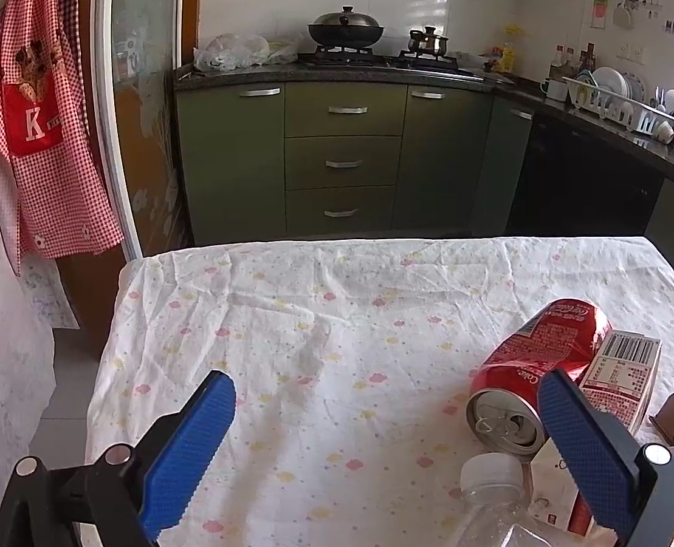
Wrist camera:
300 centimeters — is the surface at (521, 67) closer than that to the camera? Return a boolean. true
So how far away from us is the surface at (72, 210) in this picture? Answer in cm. 66.9 centimeters
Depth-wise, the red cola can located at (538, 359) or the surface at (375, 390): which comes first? the red cola can located at (538, 359)
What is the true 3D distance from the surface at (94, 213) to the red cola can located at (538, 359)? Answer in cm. 83.4 centimeters
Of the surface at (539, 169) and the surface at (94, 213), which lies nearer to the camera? the surface at (94, 213)
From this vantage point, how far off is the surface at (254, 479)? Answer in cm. 18.2 centimeters
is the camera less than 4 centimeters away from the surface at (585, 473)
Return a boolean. false
